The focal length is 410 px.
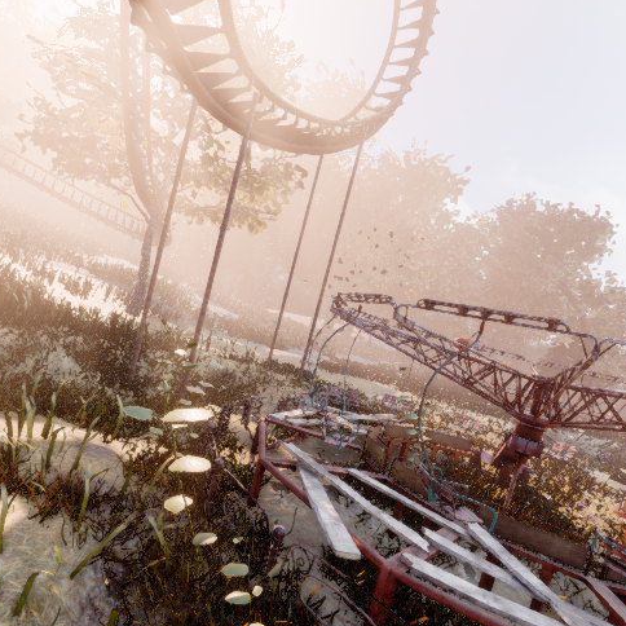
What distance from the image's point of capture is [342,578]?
19.1 ft

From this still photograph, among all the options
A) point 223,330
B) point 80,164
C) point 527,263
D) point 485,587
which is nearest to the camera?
point 485,587

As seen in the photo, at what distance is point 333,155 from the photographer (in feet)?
236

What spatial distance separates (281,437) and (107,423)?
16.6 ft

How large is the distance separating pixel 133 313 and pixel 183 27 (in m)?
18.9

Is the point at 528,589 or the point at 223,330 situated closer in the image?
the point at 528,589

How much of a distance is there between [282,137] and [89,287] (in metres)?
14.8

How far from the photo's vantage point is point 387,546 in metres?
7.56

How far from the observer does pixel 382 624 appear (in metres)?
4.70

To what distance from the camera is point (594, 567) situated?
332 inches

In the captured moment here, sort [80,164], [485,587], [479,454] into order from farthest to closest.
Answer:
1. [80,164]
2. [479,454]
3. [485,587]

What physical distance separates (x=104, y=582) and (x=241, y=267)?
6622 centimetres

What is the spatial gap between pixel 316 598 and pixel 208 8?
2807 centimetres

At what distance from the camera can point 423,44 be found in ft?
66.8

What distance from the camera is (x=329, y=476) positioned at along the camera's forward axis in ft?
22.4

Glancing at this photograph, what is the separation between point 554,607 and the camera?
478 cm

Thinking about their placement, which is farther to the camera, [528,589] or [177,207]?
[177,207]

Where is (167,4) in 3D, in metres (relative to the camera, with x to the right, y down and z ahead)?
(-2.98, -6.15, 8.61)

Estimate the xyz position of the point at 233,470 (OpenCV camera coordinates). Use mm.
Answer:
(-1765, 3462, 8665)

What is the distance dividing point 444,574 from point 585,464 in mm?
23335

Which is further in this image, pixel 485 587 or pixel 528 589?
pixel 485 587

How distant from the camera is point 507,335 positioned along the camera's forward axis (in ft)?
274

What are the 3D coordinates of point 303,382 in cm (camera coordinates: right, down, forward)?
(-51, 314, 1822)
